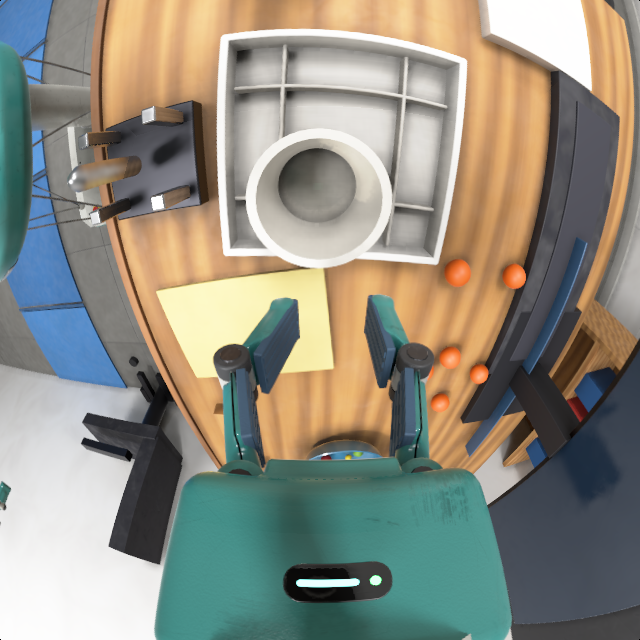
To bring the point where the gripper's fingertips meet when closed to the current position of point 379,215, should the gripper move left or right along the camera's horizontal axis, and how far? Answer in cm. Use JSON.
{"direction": "right", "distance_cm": 3.4}

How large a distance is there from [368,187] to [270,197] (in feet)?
0.245

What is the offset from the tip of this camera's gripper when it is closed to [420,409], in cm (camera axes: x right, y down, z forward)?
(2.9, 2.5, -5.6)

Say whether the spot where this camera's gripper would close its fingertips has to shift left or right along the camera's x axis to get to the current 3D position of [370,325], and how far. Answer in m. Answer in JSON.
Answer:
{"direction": "right", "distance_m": 0.022}

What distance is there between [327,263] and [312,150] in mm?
112

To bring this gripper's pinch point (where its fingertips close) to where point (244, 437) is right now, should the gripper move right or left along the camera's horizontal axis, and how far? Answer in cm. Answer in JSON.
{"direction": "left", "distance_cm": 2.5}

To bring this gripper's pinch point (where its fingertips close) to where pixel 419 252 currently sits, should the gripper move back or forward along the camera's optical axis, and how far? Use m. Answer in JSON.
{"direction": "forward", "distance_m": 0.135}

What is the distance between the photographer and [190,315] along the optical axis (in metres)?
0.332

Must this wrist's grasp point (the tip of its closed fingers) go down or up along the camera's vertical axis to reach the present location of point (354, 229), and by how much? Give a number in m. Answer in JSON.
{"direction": "up", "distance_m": 0.072}

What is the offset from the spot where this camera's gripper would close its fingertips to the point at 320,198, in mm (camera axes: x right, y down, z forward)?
(-3, -114, 93)

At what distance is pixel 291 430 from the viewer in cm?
49.8

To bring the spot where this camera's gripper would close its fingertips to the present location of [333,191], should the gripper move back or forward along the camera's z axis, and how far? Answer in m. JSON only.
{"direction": "forward", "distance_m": 0.089}

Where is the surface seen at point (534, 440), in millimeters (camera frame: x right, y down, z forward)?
(1014, 570, 917)

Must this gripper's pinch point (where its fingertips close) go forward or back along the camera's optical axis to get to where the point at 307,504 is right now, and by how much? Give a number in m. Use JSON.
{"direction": "back", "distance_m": 0.091}

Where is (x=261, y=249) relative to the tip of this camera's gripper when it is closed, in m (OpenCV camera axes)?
(-0.060, -0.073, 0.117)

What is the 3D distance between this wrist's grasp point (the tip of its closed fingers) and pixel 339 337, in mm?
234

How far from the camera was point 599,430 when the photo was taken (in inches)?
7.92

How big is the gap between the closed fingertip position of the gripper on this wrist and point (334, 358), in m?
0.259

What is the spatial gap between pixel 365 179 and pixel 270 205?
0.074m

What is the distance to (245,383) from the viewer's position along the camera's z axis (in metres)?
0.090
